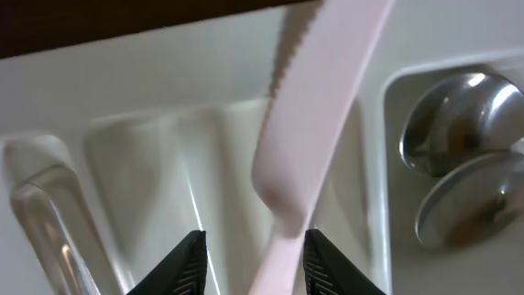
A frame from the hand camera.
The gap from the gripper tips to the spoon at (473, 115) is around 0.098 m.
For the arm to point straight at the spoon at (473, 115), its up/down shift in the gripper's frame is 0.030 m up.
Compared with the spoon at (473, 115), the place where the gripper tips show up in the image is lower.
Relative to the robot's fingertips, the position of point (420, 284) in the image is lower.
